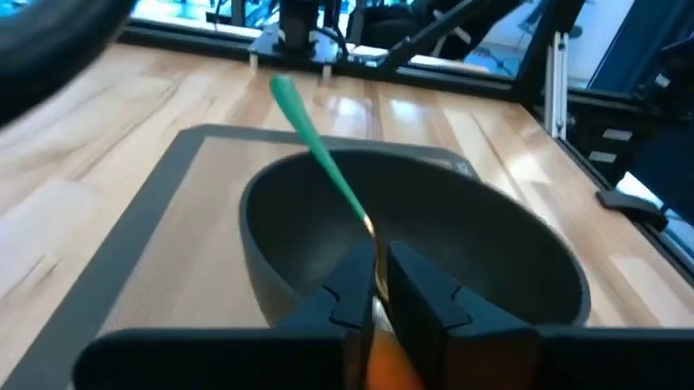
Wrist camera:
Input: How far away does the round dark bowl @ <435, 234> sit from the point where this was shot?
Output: approximately 21.1cm
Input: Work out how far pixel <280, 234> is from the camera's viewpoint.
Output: approximately 17.9cm
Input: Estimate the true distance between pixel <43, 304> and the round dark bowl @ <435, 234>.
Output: approximately 22.0cm
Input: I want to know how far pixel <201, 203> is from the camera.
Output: approximately 26.8cm
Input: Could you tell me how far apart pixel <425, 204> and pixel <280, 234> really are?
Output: approximately 8.9cm
